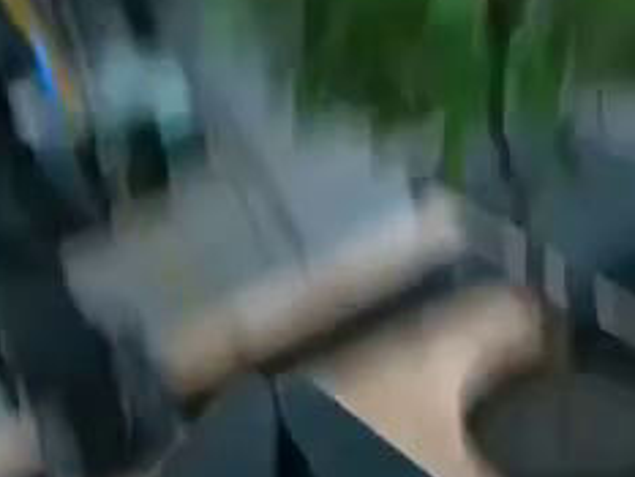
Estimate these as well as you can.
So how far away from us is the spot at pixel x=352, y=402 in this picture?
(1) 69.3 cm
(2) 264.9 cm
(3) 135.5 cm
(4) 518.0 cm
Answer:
(1) 69.3 cm
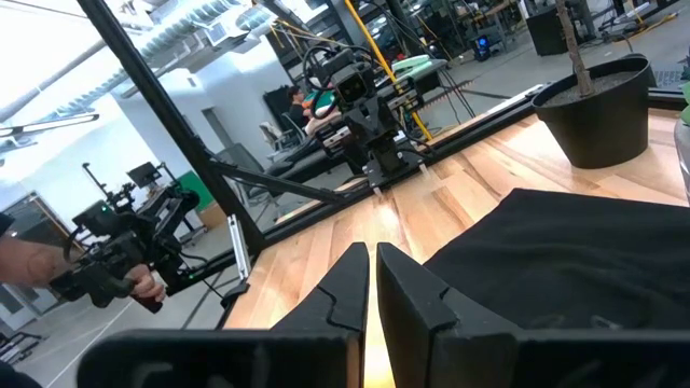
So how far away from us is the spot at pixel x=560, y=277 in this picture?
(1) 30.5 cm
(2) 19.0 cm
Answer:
(1) 30.5 cm
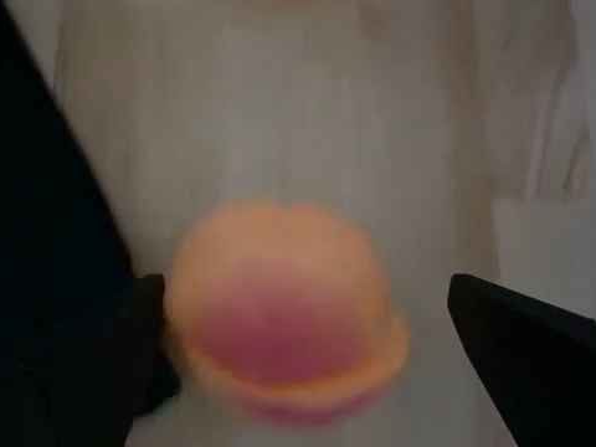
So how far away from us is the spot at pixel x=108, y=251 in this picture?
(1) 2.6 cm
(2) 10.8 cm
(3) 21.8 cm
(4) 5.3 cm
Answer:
(2) 10.8 cm
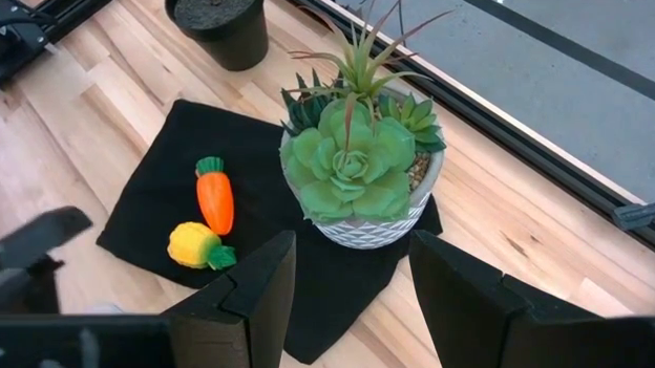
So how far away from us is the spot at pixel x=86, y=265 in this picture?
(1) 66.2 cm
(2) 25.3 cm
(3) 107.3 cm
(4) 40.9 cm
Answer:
(4) 40.9 cm
